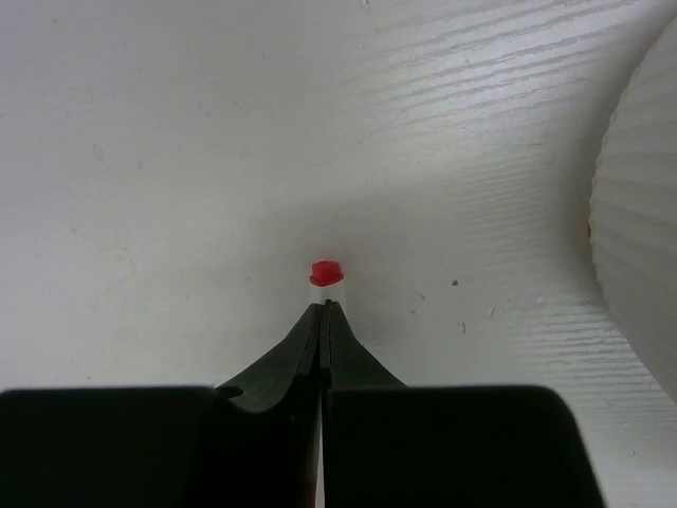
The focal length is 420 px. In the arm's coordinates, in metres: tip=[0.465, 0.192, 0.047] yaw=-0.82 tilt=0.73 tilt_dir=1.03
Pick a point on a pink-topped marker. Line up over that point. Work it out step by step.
Pink-topped marker: pixel (328, 286)
Where the gripper would land: (336, 300)
Gap right in the image ~ 0.000 m
Gap up in the image ~ 0.007 m
Image right, in the arm's axes = (cos(yaw), sin(yaw)) = (cos(-0.82), sin(-0.82)) = (0.682, -0.731)
Image up, in the arm's axes = (-sin(yaw), cos(yaw)) = (0.731, 0.682)
Move = gap right * image right + gap up * image up = 0.000 * (0.682, -0.731) + 0.007 * (0.731, 0.682) = (0.005, 0.005) m
Goal = tip + move = (0.465, 0.192) + (0.005, 0.005) = (0.470, 0.197) m
Length of the move = sqrt(0.005**2 + 0.005**2) = 0.007 m
Already lined up (within 0.02 m)? 0.007 < 0.02, so yes
